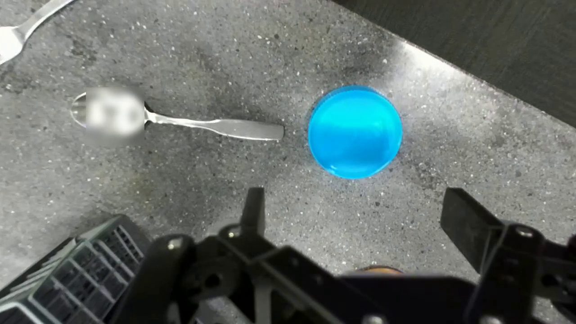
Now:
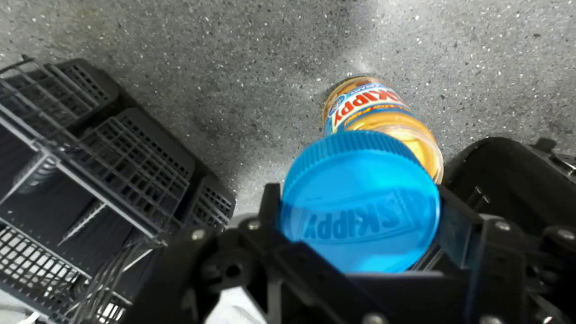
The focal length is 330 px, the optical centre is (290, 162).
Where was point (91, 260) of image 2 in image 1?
out of view
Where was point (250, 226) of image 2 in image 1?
on the gripper
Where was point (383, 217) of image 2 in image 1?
out of view
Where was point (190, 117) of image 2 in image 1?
hidden
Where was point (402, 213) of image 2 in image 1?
out of view
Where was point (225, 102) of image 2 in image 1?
hidden
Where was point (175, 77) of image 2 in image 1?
hidden
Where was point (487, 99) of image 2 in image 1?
hidden
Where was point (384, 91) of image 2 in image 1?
hidden
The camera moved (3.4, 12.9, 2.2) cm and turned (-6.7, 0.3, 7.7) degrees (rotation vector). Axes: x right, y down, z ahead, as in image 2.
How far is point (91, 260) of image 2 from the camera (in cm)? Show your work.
In image 1: out of view, so can't triangulate
Estimated depth ~ 27.2 cm
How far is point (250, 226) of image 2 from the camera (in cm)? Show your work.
In image 1: it moves with the camera, so can't triangulate
Estimated depth ~ 11.8 cm
